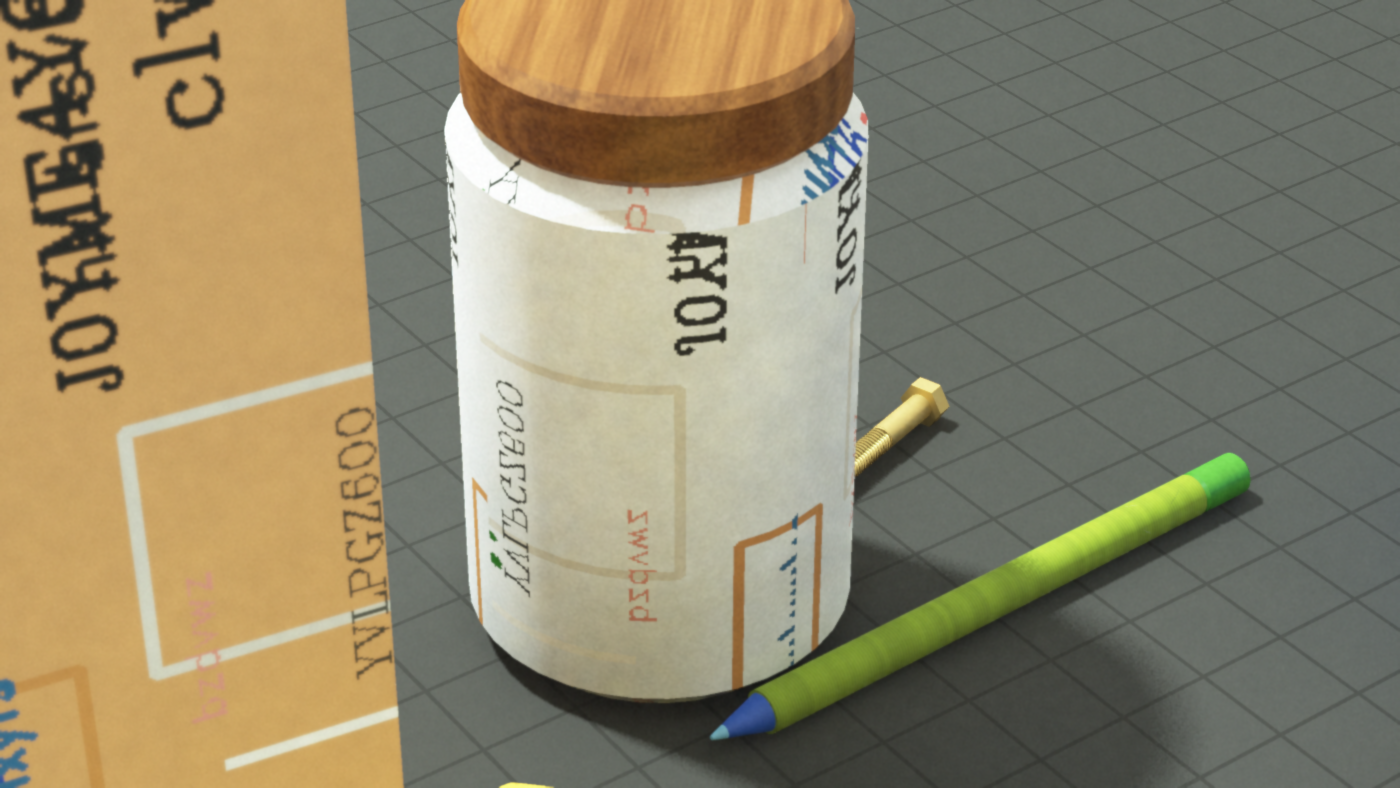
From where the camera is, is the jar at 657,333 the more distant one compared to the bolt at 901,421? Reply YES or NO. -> NO
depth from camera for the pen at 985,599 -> 48.7 centimeters
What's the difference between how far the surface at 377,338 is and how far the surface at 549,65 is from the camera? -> 14.9 centimeters
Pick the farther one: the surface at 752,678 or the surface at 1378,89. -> the surface at 1378,89
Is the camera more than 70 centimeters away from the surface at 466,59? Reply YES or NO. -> NO
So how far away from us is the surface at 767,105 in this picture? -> 41.3 centimeters
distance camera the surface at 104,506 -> 30.4 centimeters
